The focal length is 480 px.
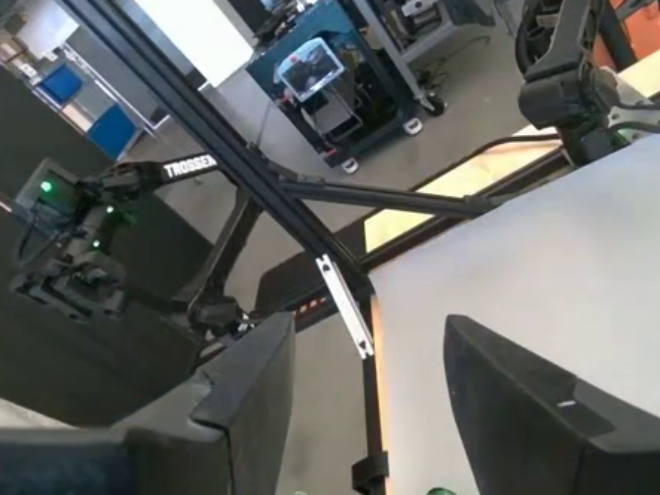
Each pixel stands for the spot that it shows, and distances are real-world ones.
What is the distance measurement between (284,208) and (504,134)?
177.7 cm

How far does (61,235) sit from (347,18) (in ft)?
7.18

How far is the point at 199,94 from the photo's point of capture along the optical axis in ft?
1.80

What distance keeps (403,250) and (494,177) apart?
17.2 cm

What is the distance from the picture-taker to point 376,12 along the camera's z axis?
8.199 feet

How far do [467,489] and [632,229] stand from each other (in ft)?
1.06

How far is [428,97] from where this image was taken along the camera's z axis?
2.66 m

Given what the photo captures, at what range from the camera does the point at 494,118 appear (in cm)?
226.8

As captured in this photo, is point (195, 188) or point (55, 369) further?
point (195, 188)

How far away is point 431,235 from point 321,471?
1.184ft

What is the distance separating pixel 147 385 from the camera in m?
2.36

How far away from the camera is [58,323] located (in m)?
2.12

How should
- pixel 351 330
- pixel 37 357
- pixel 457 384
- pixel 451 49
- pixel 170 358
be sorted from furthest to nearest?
pixel 451 49 → pixel 170 358 → pixel 37 357 → pixel 351 330 → pixel 457 384

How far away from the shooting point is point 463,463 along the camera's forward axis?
475mm

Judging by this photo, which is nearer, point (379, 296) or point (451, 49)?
point (379, 296)

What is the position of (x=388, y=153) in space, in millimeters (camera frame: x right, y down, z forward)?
(328, -523, 2693)

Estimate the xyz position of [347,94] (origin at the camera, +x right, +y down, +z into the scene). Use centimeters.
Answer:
(10.4, -92.8, 291.7)

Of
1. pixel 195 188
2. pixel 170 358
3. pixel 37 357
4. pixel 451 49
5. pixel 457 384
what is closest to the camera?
pixel 457 384

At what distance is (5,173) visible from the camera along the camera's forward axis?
221.9cm

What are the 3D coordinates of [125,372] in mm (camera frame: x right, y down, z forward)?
(-981, 600, 2293)

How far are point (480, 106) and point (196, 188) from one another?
230.6 cm

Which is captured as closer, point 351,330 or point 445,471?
point 445,471

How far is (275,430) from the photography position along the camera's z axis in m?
0.08
